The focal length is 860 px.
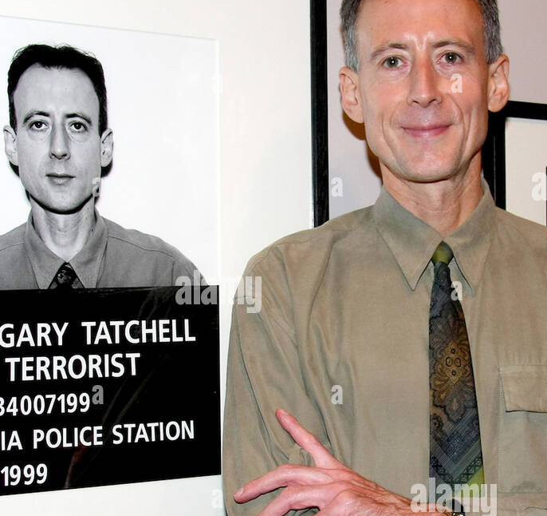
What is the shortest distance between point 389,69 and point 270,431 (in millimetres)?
576

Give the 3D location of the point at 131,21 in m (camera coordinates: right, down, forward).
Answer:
(-0.22, -0.37, 1.37)

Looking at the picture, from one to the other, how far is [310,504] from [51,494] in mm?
407

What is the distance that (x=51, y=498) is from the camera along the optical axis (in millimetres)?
1252

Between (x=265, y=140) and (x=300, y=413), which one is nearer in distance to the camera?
(x=300, y=413)

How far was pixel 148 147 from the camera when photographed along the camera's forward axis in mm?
1376

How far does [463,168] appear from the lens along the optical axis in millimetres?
1371

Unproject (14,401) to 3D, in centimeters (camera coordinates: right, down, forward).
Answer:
(-38, 21, 123)

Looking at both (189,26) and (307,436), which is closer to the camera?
(307,436)

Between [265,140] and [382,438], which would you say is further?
[265,140]

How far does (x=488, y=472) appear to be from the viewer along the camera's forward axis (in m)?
1.25

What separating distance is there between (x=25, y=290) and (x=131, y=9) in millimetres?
471

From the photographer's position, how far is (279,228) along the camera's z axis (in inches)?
58.7

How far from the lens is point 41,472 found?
1.25 metres

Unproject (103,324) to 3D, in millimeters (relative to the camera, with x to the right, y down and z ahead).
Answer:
(-263, 103, 1311)

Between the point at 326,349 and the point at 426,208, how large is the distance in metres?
0.29

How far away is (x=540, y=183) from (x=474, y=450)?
26.7 inches

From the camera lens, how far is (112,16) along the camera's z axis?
1354 millimetres

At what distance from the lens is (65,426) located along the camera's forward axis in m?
1.27

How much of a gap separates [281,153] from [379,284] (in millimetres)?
305

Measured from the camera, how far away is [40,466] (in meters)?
1.25
